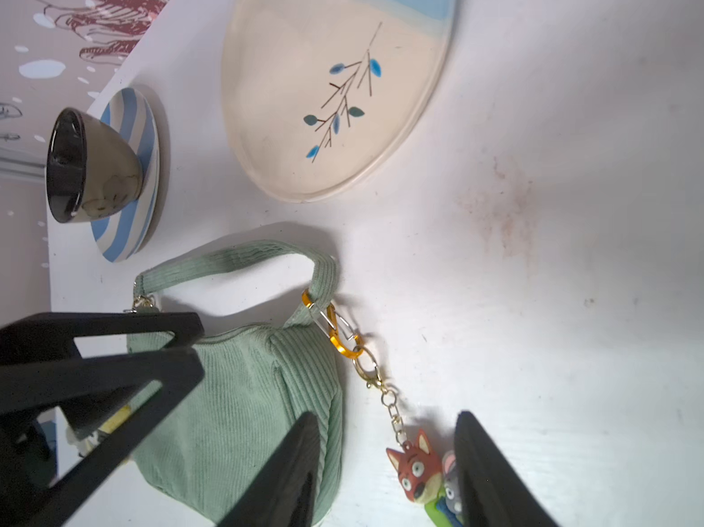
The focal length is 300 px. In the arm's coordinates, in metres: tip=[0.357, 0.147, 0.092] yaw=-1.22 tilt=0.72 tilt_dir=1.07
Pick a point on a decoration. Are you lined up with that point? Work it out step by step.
Decoration: at (419, 473)
Where the gripper would land if lowered vertically: (463, 361)
Offset right in the picture ~ -0.019 m
Offset up in the picture ~ -0.053 m
Picture right, in the arm's axes = (cos(yaw), sin(yaw)) = (cos(-1.22), sin(-1.22)) = (0.344, -0.939)
Picture up, in the arm's axes = (-sin(yaw), cos(yaw)) = (0.939, 0.344)
Move = offset right * picture right + offset up * picture up = -0.019 * (0.344, -0.939) + (-0.053) * (0.939, 0.344) = (-0.056, 0.000) m
Target = tip + move = (0.357, 0.147) + (-0.056, 0.000) = (0.301, 0.147) m
Length of the move = sqrt((-0.056)**2 + 0.000**2) = 0.056 m
Lined up (within 0.02 m)? 0.056 >= 0.02, so no
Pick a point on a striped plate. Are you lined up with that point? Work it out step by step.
Striped plate: at (148, 198)
Where the gripper would land if lowered vertically: (463, 361)
Offset right in the picture ~ -0.358 m
Offset up in the picture ~ 0.125 m
Picture right, in the arm's axes = (cos(yaw), sin(yaw)) = (cos(-1.22), sin(-1.22)) = (0.344, -0.939)
Picture up, in the arm's axes = (-sin(yaw), cos(yaw)) = (0.939, 0.344)
Move = offset right * picture right + offset up * picture up = -0.358 * (0.344, -0.939) + 0.125 * (0.939, 0.344) = (-0.006, 0.379) m
Target = tip + move = (0.357, 0.147) + (-0.006, 0.379) = (0.351, 0.526) m
Length of the move = sqrt((-0.006)**2 + 0.379**2) = 0.379 m
Lined up (within 0.02 m)? 0.379 >= 0.02, so no
